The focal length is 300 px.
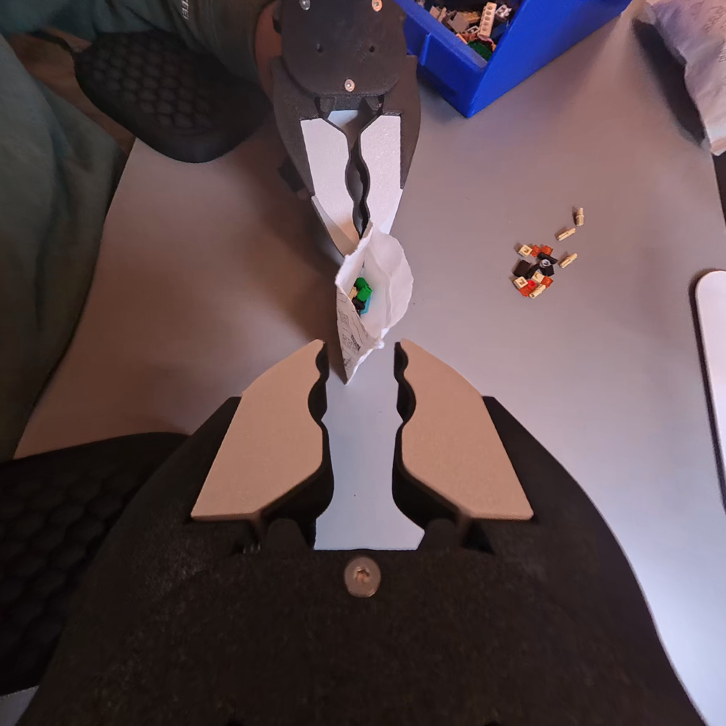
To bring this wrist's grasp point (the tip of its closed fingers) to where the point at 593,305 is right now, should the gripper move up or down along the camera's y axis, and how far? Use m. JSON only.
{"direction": "up", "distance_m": 0.041}

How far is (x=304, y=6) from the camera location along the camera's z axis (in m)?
0.167

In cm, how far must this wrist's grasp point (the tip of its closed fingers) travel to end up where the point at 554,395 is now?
18.4

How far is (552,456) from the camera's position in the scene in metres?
0.075

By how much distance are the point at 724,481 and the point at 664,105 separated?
0.377 m

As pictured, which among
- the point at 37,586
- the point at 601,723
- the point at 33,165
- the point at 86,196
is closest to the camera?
the point at 601,723

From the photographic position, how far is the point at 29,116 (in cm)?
20.6

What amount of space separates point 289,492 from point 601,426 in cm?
26.5

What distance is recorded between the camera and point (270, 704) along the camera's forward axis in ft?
0.124

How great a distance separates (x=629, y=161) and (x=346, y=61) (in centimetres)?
30.2

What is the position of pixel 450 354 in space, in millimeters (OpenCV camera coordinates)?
(71, -7, 245)

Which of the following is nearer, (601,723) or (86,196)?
(601,723)

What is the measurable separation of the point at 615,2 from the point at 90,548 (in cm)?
65.5

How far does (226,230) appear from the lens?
0.261 meters

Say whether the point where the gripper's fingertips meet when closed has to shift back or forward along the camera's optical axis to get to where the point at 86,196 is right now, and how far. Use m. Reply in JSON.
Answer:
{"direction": "forward", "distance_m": 0.103}

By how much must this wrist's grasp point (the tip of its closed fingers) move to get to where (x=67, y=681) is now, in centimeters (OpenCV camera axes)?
(-4.1, 5.2, -10.2)

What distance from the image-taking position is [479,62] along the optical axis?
0.252m

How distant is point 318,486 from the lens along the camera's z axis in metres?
0.071

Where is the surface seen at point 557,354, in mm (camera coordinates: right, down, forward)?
(160, -7, 250)

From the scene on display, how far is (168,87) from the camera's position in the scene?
0.269m

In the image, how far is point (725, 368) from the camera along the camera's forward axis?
24.9 centimetres

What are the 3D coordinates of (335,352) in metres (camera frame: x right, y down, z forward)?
(-0.021, -0.009, 0.241)

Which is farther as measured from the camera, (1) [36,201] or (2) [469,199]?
(2) [469,199]

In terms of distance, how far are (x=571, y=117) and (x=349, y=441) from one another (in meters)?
0.391

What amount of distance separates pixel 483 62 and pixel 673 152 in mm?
224

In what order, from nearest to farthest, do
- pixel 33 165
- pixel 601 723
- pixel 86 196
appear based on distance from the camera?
pixel 601 723, pixel 33 165, pixel 86 196
